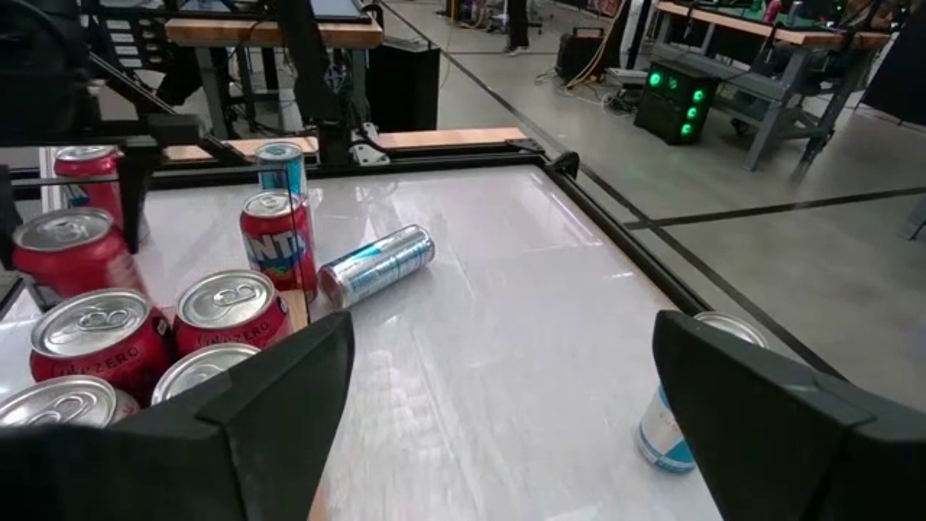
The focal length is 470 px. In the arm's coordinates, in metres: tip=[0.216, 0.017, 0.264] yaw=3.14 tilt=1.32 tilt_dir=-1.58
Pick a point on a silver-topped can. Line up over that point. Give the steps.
Silver-topped can: at (207, 362)
Spot straight below the gripper: below the image
Gap right in the image ≈ -0.136 m
Gap up in the image ≈ 0.087 m
Image right, in the arm's axes = (cos(yaw), sin(yaw)) = (cos(3.14), sin(3.14)) = (-1.000, 0.002)
Image up, in the arm's axes = (-sin(yaw), cos(yaw)) = (-0.002, -1.000)
Move = gap right × image right + gap up × image up = -0.136 × (-1.000, 0.002) + 0.087 × (-0.002, -1.000) = (0.136, -0.087) m
Goal = tip + move = (0.216, 0.017) + (0.136, -0.087) = (0.352, -0.070) m
Length of the move = √(0.136² + (-0.087)²) = 0.161 m
Lined up before the move (within 0.02 m)? 0.161 ≥ 0.02, so no
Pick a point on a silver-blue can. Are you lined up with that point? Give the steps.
Silver-blue can: at (384, 261)
Spot straight below the gripper: below the image
Gap right in the image ≈ -0.088 m
Gap up in the image ≈ 0.347 m
Image right, in the arm's axes = (cos(yaw), sin(yaw)) = (cos(3.14), sin(3.14)) = (-1.000, 0.002)
Image up, in the arm's axes = (-sin(yaw), cos(yaw)) = (-0.002, -1.000)
Move = gap right × image right + gap up × image up = -0.088 × (-1.000, 0.002) + 0.347 × (-0.002, -1.000) = (0.087, -0.347) m
Goal = tip + move = (0.216, 0.017) + (0.087, -0.347) = (0.303, -0.330) m
Length of the move = √(0.087² + (-0.347)²) = 0.358 m
Lined up (within 0.02 m)? 0.358 ≥ 0.02, so no
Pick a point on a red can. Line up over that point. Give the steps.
Red can: at (102, 337)
Spot straight below the gripper: below the image
Gap right in the image ≈ -0.197 m
Gap up in the image ≈ 0.100 m
Image right, in the arm's axes = (cos(yaw), sin(yaw)) = (cos(3.14), sin(3.14)) = (-1.000, 0.002)
Image up, in the arm's axes = (-sin(yaw), cos(yaw)) = (-0.002, -1.000)
Move = gap right × image right + gap up × image up = -0.197 × (-1.000, 0.002) + 0.100 × (-0.002, -1.000) = (0.197, -0.100) m
Goal = tip + move = (0.216, 0.017) + (0.197, -0.100) = (0.413, -0.083) m
Length of the move = √(0.197² + (-0.100)²) = 0.221 m
Lined up before the move (within 0.02 m)? 0.221 ≥ 0.02, so no
